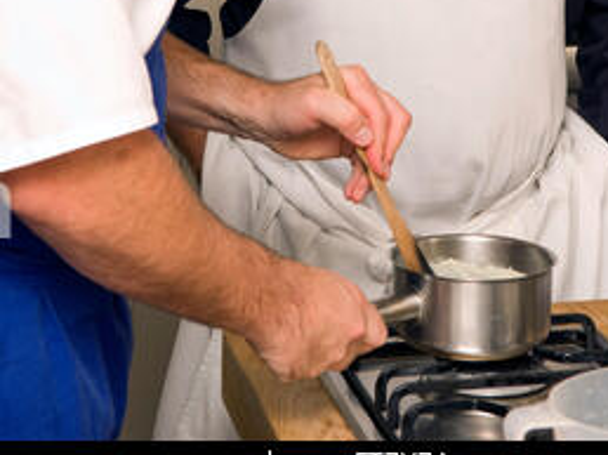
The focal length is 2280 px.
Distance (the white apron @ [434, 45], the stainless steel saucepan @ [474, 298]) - 0.65 metres
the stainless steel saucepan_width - 0.15 metres
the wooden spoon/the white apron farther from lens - the white apron
